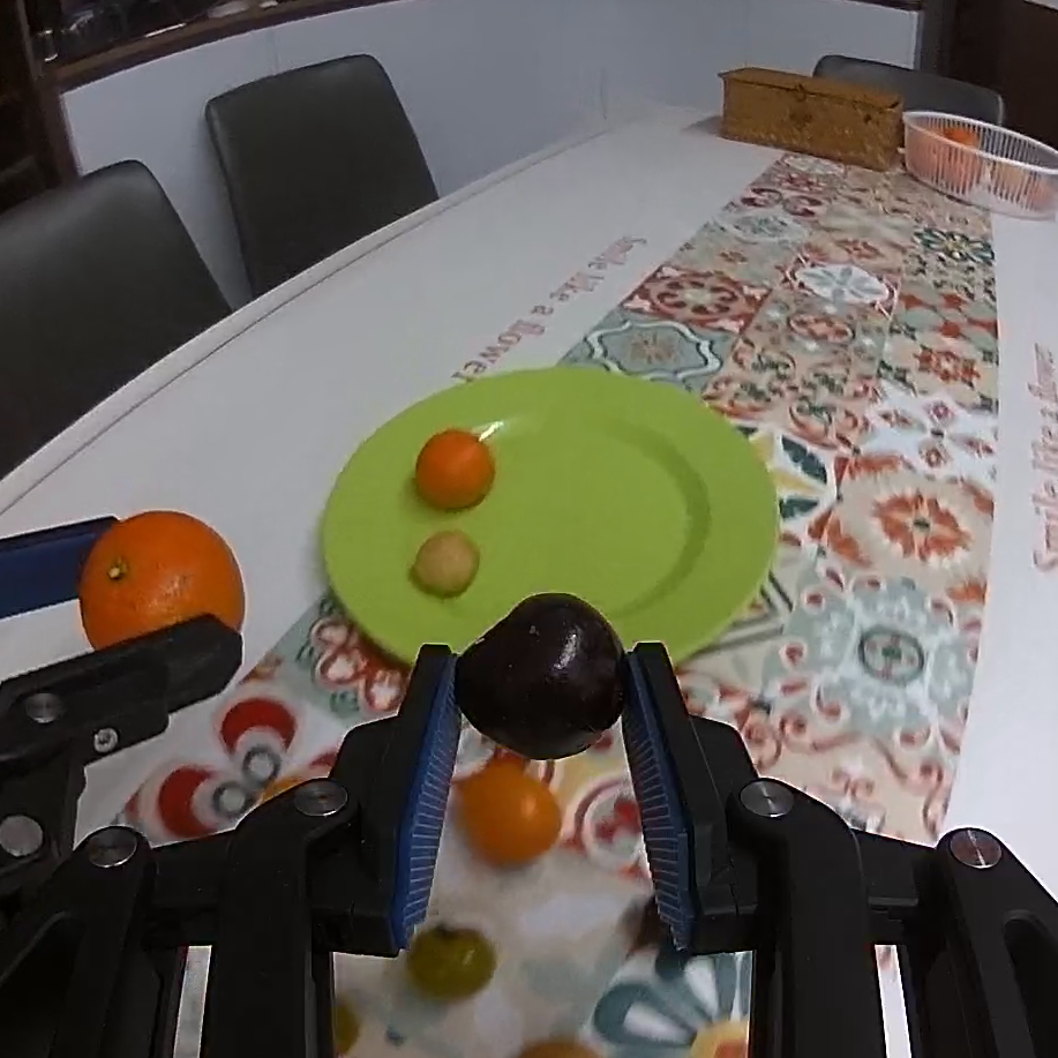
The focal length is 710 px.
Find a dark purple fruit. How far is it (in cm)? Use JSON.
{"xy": [540, 685], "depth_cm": 10.7}
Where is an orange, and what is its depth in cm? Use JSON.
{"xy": [156, 571], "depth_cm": 13.1}
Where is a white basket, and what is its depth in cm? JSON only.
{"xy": [982, 165], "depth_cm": 69.8}
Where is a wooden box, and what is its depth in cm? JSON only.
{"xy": [848, 122], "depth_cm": 81.3}
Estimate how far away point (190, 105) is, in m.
0.885
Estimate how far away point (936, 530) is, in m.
0.334
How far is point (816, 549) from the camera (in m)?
0.332
